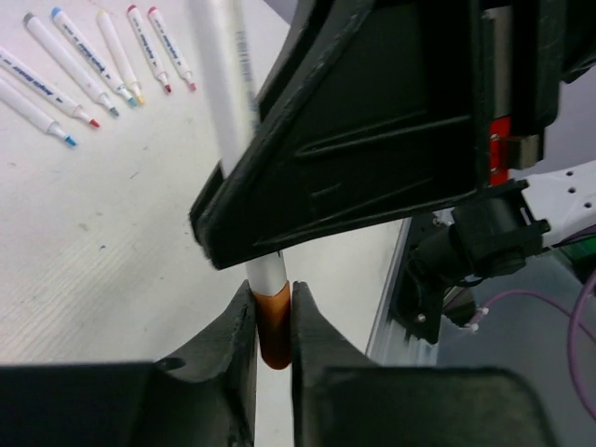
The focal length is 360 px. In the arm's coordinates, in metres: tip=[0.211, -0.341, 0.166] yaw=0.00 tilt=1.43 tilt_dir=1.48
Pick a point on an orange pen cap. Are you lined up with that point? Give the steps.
Orange pen cap: at (274, 321)
Going straight down, the gripper lands at: (283, 286)
Gap right in the image ≈ -0.013 m
Gap up in the image ≈ -0.022 m
Image right, in the arm's axes = (cos(yaw), sin(yaw)) = (cos(0.00), sin(0.00)) = (1.000, 0.000)
Image up, in the arm's axes = (-sin(yaw), cos(yaw)) = (0.000, 1.000)
Move = gap right * image right + gap up * image up = -0.013 * (1.000, 0.000) + (-0.022) * (0.000, 1.000) = (-0.013, -0.022) m
New position = tip + move = (0.211, -0.341) + (-0.013, -0.022) = (0.198, -0.363) m
Distance to move = sqrt((-0.013)^2 + (-0.022)^2) = 0.026 m
Lined up (within 0.02 m)? 0.026 >= 0.02, so no
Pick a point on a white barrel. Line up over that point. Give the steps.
White barrel: at (223, 84)
Going straight down, the gripper lands at: (283, 286)
Gap right in the image ≈ -0.052 m
Gap up in the image ≈ 0.021 m
Image right, in the arm's axes = (cos(yaw), sin(yaw)) = (cos(0.00), sin(0.00)) = (1.000, 0.000)
Image up, in the arm's axes = (-sin(yaw), cos(yaw)) = (0.000, 1.000)
Move = gap right * image right + gap up * image up = -0.052 * (1.000, 0.000) + 0.021 * (0.000, 1.000) = (-0.052, 0.021) m
New position = tip + move = (0.211, -0.341) + (-0.052, 0.021) = (0.159, -0.320) m
Distance to move = sqrt((-0.052)^2 + 0.021^2) = 0.056 m
Lined up already (within 0.02 m)? 0.056 >= 0.02, so no
